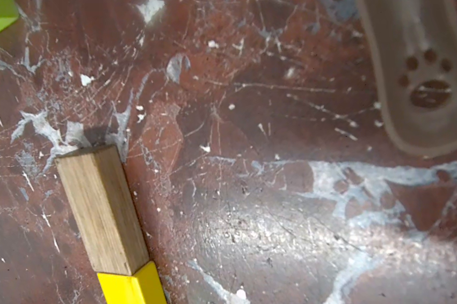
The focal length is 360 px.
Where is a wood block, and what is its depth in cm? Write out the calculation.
Position in the image: (92, 175)
Opposite edges: (84, 150), (122, 274)
Size in pixels = sqrt((122 - 84)^2 + (274 - 150)^2) = 130 px
True size: about 6.0 cm
Depth = focal length * true size / size in pixels = 360 * 6.0 / 130 = 16.6 cm
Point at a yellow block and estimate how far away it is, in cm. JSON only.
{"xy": [135, 296], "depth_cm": 18.3}
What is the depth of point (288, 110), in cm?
12.8
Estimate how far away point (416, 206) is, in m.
0.119
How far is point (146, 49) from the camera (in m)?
0.147
